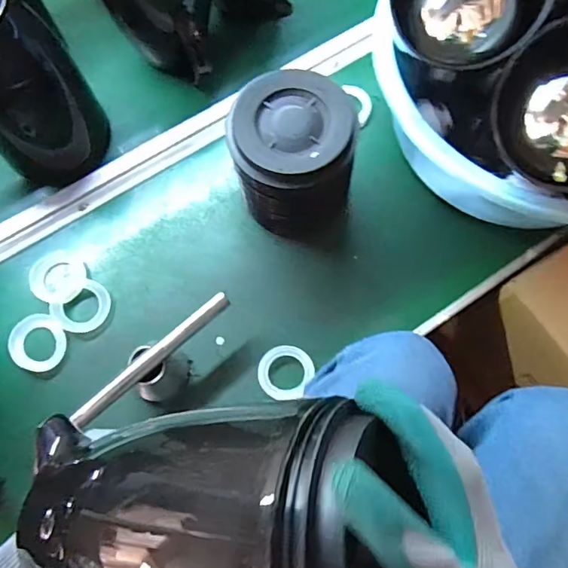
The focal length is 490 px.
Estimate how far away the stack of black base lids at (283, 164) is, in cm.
51.8
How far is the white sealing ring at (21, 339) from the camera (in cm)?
52.0
